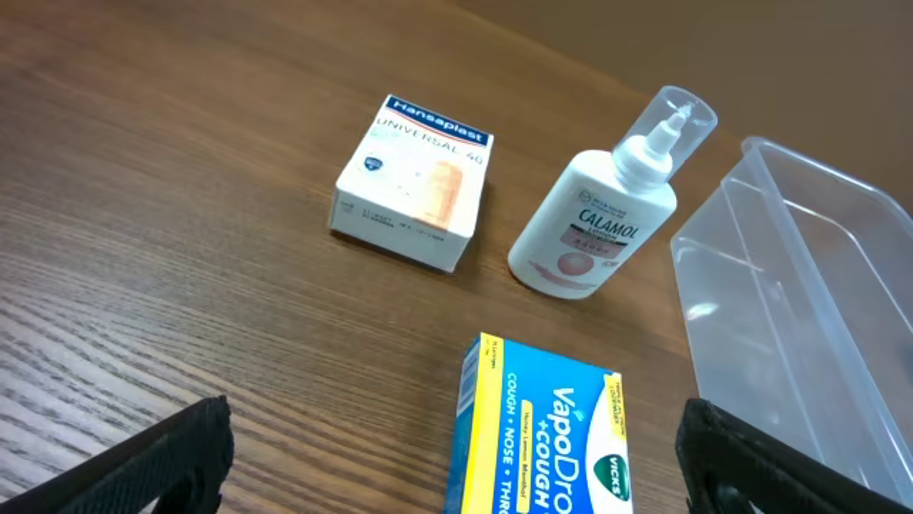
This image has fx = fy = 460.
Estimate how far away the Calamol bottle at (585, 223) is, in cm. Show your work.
Actual size ≈ 13.7 cm
Edge pixels: (525, 283), (696, 113)
Size in pixels = √((696 - 525)² + (283 - 113)²) = 241 px
Distance from the camera = focal length · actual size / size in pixels = 460 · 13.7 / 241 = 26.1 cm
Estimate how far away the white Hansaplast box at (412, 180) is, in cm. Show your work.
Actual size ≈ 7.8 cm
Edge pixels: (351, 158), (478, 205)
Size in pixels = √((478 - 351)² + (205 - 158)²) = 135 px
Distance from the camera = focal length · actual size / size in pixels = 460 · 7.8 / 135 = 26.6 cm
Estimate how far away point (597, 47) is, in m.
0.557
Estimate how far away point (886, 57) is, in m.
0.495
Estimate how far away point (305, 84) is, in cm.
36.0
